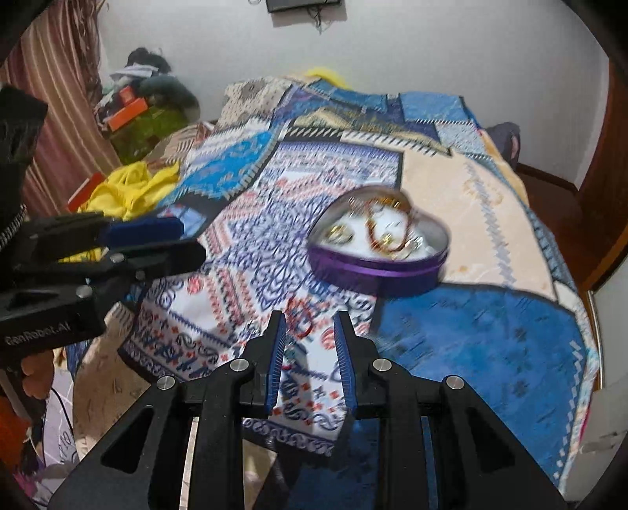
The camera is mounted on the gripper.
Q: Where along the depth axis is the surface at (108, 258), counting from the camera (cm)? Digits only.
A: 8.1
Q: How far is the surface at (350, 144) from where the picture was taken (cm)? Digits only.
A: 29.0
Q: Which one is less deep in the scene, the surface at (360, 372) or the surface at (244, 117)?
A: surface at (360, 372)
Q: Estimate the real-world distance between the surface at (240, 285) and the surface at (108, 258). Measure in cm. Digits only.
A: 10.5
Q: What's the z-distance of the surface at (190, 289) from the camera (cm)? Digits only.
A: 16.3
